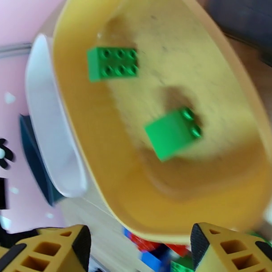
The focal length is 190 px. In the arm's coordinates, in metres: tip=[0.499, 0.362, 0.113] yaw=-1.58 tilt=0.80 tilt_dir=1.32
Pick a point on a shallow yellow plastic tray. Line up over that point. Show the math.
Shallow yellow plastic tray: at (100, 175)
Spot straight below the gripper: (217, 172)
Error right in the image ≈ -0.095 m
Error up in the image ≈ -0.014 m
Image right, in the arm's axes = (cos(yaw), sin(yaw)) = (cos(-1.58), sin(-1.58)) = (-0.009, -1.000)
Image up, in the arm's axes = (-sin(yaw), cos(yaw)) = (1.000, -0.009)
Move = error right × image right + error up × image up = -0.095 × (-0.009, -1.000) + (-0.014) × (1.000, -0.009) = (-0.013, 0.095) m
New position = tip + move = (0.499, 0.362) + (-0.013, 0.095) = (0.486, 0.457) m
Distance to move = √((-0.013)² + 0.095²) = 0.096 m
Lined up already (within 0.02 m)? 0.096 ≥ 0.02, so no
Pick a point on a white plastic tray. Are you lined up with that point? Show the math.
White plastic tray: at (49, 125)
Spot straight below the gripper: (217, 172)
Error right in the image ≈ -0.301 m
Error up in the image ≈ 0.003 m
Image right, in the arm's axes = (cos(yaw), sin(yaw)) = (cos(-1.58), sin(-1.58)) = (-0.009, -1.000)
Image up, in the arm's axes = (-sin(yaw), cos(yaw)) = (1.000, -0.009)
Move = error right × image right + error up × image up = -0.301 × (-0.009, -1.000) + 0.003 × (1.000, -0.009) = (0.006, 0.301) m
New position = tip + move = (0.499, 0.362) + (0.006, 0.301) = (0.505, 0.663) m
Distance to move = √(0.006² + 0.301²) = 0.301 m
Lined up (within 0.02 m)? 0.301 ≥ 0.02, so no
